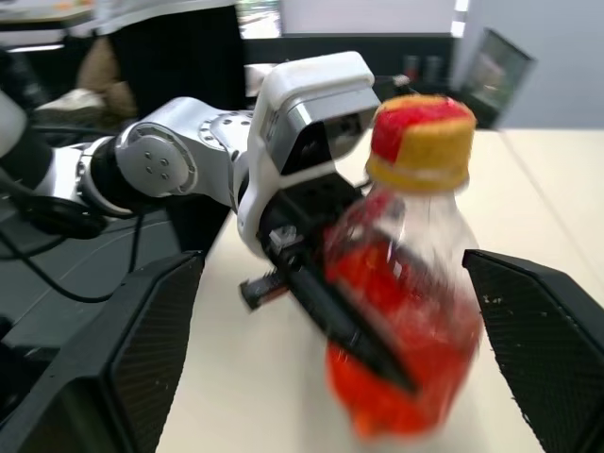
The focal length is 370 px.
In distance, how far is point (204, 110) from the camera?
0.873 ft

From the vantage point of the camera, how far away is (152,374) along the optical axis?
0.068 metres

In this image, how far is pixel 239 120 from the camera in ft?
0.831

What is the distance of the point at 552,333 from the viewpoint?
0.227 ft

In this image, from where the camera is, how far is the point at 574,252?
0.375 metres

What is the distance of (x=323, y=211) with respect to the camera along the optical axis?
0.562 ft

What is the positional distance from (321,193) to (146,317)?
0.418 feet

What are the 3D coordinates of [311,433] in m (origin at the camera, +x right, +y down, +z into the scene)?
(0.010, 0.135, 0.242)

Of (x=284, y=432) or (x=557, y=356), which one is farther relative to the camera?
(x=284, y=432)

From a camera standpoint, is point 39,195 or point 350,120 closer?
point 350,120

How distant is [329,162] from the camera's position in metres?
0.186

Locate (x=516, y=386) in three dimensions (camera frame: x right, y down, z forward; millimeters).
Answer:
(48, 35, 81)

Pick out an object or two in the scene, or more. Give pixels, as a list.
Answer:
- drink [401,321]

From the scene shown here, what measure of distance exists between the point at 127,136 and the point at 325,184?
6.14 inches

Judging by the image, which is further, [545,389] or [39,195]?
[39,195]

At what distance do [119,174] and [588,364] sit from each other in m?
0.296

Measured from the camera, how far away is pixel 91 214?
0.310 metres

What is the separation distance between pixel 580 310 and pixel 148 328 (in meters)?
0.079
